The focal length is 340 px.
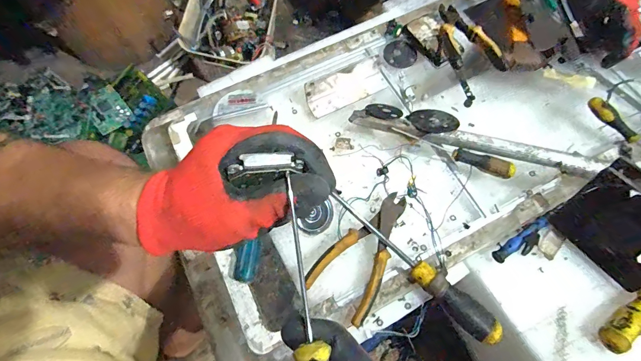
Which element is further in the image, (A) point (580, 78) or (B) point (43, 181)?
(A) point (580, 78)

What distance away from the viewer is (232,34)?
816 mm

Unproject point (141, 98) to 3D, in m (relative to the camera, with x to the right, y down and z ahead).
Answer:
(-0.426, -0.198, 0.827)

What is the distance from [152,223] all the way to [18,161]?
10.9 cm

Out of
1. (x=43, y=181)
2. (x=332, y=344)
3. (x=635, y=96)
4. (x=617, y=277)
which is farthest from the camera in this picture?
(x=635, y=96)

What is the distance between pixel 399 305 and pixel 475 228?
0.145m

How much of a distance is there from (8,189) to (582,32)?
77.7 centimetres

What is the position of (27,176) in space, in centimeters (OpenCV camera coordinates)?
(-20.0, -0.3, 24.4)

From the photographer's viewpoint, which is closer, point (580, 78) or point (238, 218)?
point (238, 218)

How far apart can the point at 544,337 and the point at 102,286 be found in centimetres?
49.0

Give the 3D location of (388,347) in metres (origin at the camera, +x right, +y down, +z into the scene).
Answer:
(0.133, 0.323, 0.671)

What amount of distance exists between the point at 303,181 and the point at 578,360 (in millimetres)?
408

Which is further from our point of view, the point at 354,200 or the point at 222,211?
the point at 354,200

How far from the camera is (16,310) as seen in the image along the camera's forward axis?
31.3 centimetres

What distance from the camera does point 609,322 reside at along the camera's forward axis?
38.4 centimetres

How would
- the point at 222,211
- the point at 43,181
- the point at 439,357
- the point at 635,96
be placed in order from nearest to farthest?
1. the point at 222,211
2. the point at 43,181
3. the point at 635,96
4. the point at 439,357

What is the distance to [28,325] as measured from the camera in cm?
31.6

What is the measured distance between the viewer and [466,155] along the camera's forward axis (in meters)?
0.467

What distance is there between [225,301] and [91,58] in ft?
2.758

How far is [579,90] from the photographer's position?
1.737ft

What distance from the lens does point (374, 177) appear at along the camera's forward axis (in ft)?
1.588

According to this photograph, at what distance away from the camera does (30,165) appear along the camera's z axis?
0.249 metres

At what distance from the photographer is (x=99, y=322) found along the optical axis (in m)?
0.347
